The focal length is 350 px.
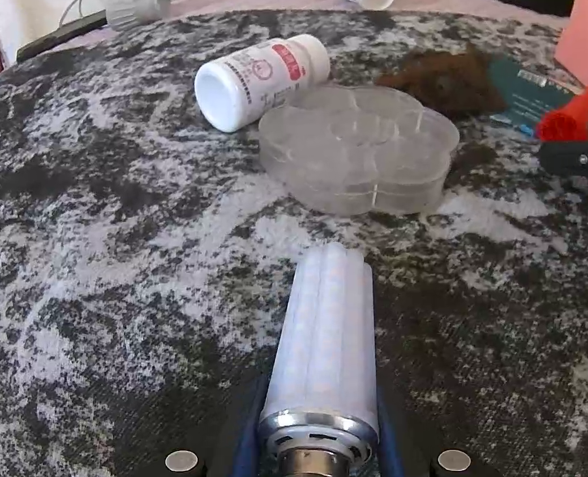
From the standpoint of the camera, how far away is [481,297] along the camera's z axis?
0.460ft

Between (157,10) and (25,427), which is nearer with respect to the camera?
(25,427)

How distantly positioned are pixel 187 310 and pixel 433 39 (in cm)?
30.5

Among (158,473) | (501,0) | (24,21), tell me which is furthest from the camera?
(24,21)

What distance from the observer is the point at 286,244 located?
160 millimetres

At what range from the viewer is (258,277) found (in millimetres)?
150

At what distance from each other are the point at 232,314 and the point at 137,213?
2.86 inches

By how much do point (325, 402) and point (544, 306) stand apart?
10.6 cm

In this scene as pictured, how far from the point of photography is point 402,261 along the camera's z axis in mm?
153

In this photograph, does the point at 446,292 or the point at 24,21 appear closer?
the point at 446,292

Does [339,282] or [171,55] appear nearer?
[339,282]

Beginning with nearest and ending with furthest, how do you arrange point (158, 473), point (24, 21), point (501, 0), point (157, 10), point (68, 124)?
point (158, 473)
point (68, 124)
point (157, 10)
point (501, 0)
point (24, 21)

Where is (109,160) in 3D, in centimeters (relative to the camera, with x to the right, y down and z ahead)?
(-10.3, -4.4, 20.6)

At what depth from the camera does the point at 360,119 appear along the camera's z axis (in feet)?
0.61

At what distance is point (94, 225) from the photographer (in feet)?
0.56

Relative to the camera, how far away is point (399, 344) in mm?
130

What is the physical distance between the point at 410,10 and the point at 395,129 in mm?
268

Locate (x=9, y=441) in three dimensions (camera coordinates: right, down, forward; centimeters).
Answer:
(-10.4, 7.0, 10.4)

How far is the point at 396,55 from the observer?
28.1cm

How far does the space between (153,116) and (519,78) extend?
236 mm

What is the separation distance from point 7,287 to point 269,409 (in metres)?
0.14

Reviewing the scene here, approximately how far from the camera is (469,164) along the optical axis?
19.4 centimetres

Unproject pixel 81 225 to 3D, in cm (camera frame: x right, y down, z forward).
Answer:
(-10.0, -0.7, 17.2)
